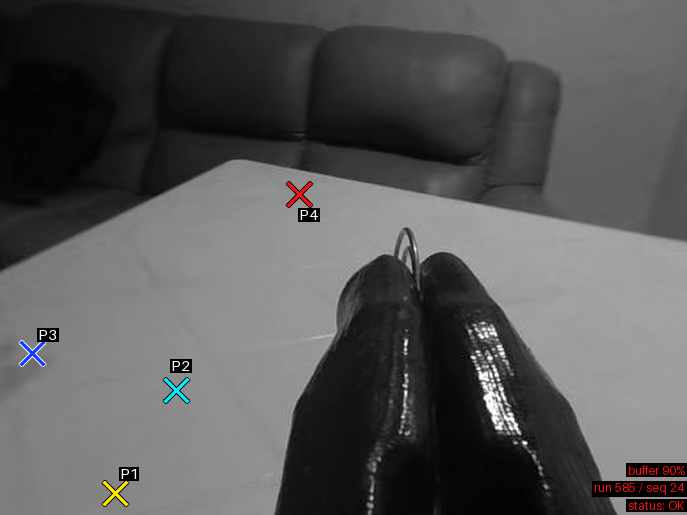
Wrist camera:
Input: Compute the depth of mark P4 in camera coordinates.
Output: 812 millimeters
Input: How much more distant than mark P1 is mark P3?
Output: 87 millimeters
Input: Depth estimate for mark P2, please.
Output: 317 millimeters
